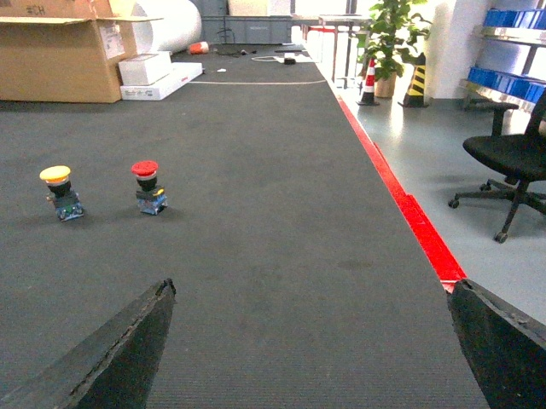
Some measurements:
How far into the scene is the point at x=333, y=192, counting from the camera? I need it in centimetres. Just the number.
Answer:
62.3
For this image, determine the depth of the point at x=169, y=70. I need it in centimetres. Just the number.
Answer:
136.2
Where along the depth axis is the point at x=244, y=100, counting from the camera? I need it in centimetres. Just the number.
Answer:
118.4
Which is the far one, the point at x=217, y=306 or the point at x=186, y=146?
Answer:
point at x=186, y=146
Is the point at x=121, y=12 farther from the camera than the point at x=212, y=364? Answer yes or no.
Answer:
yes
